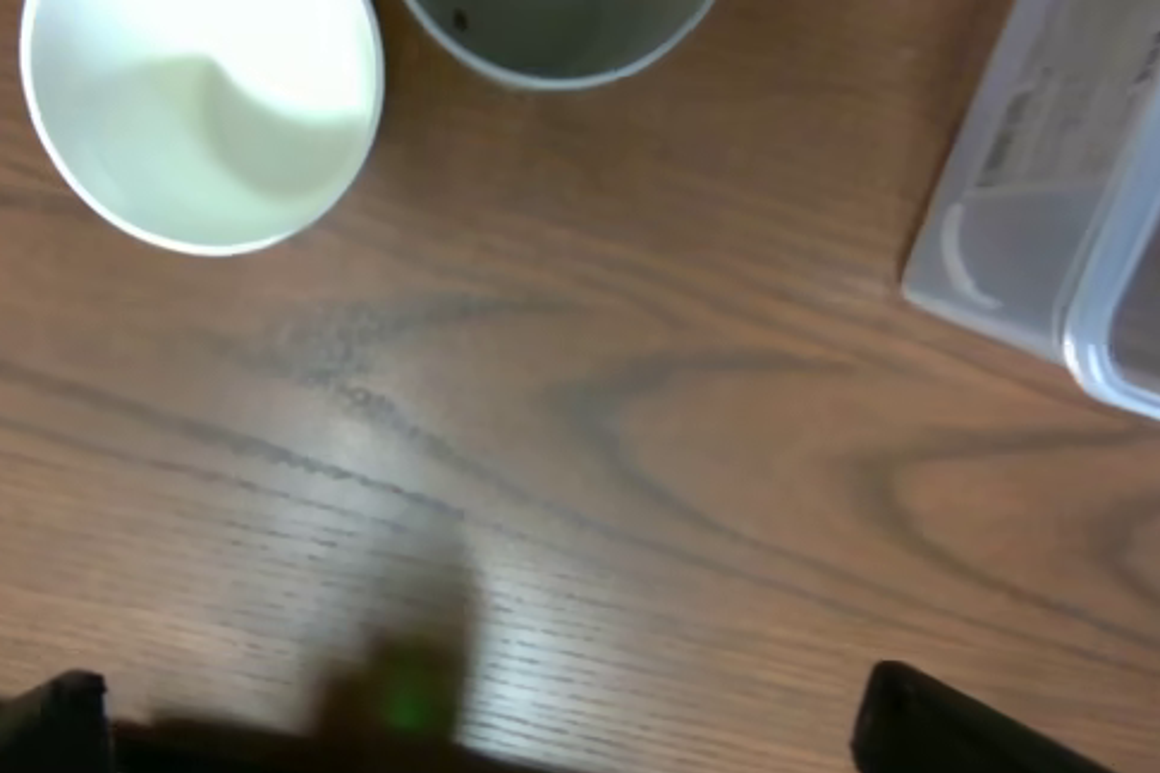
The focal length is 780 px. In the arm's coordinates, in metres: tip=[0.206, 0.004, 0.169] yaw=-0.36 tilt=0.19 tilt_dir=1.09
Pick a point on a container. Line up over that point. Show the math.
Container: at (1096, 228)
Where the gripper would land: (454, 386)
Error right in the picture ≈ 0.141 m
Error up in the picture ≈ 0.056 m
Picture right, in the arm's axes = (cos(yaw), sin(yaw)) = (cos(-0.36), sin(-0.36)) = (0.936, -0.352)
Picture up, in the arm's axes = (-sin(yaw), cos(yaw)) = (0.352, 0.936)
Move = error right × picture right + error up × picture up = 0.141 × (0.936, -0.352) + 0.056 × (0.352, 0.936) = (0.152, 0.003) m
Target = tip + move = (0.206, 0.004) + (0.152, 0.003) = (0.358, 0.007) m
Length of the move = √(0.152² + 0.003²) = 0.152 m
Lined up to begin with (within 0.02 m)? 0.152 ≥ 0.02, so no
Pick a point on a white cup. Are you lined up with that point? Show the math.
White cup: at (206, 111)
Where the gripper would land: (454, 386)
Error right in the picture ≈ -0.076 m
Error up in the picture ≈ 0.088 m
Picture right, in the arm's axes = (cos(yaw), sin(yaw)) = (cos(-0.36), sin(-0.36)) = (0.936, -0.352)
Picture up, in the arm's axes = (-sin(yaw), cos(yaw)) = (0.352, 0.936)
Move = error right × picture right + error up × picture up = -0.076 × (0.936, -0.352) + 0.088 × (0.352, 0.936) = (-0.040, 0.109) m
Target = tip + move = (0.206, 0.004) + (-0.040, 0.109) = (0.166, 0.113) m
Length of the move = √((-0.040)² + 0.109²) = 0.116 m
Lined up (within 0.02 m)? 0.116 ≥ 0.02, so no
